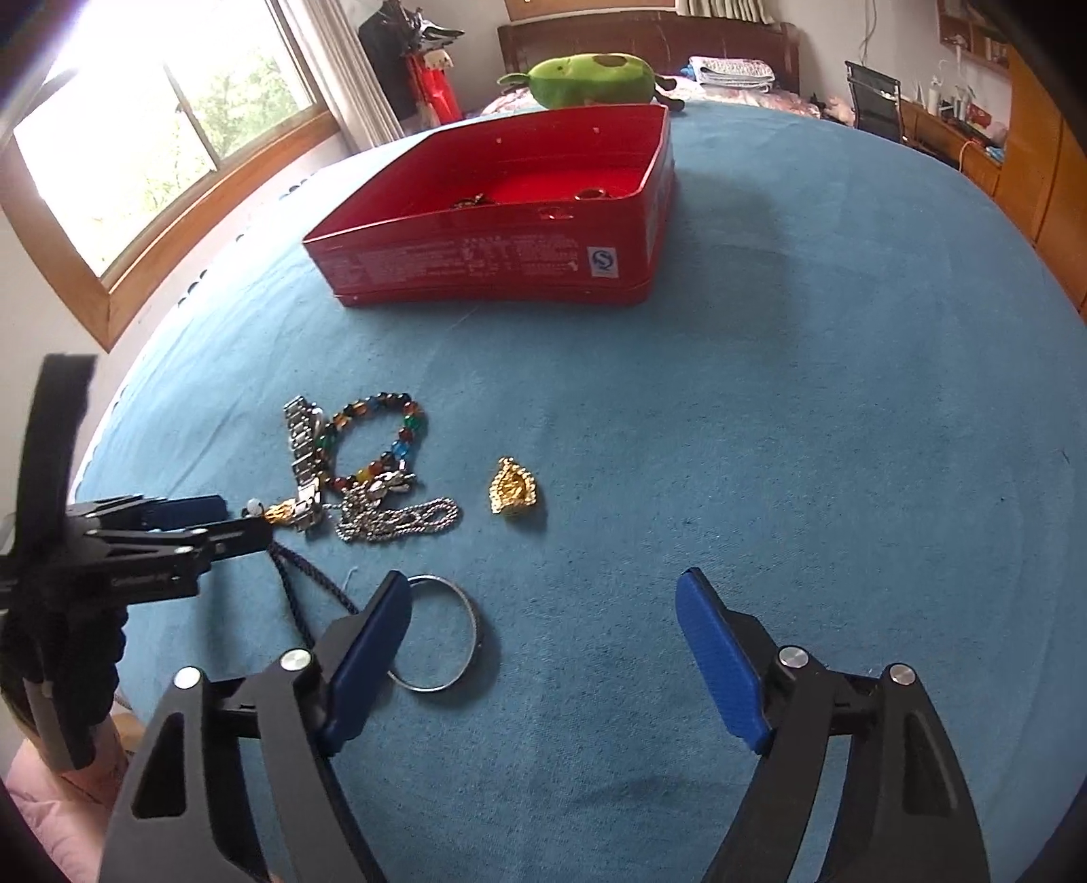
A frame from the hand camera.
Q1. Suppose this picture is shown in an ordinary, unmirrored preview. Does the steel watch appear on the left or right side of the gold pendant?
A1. left

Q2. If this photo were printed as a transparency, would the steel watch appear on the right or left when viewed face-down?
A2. right

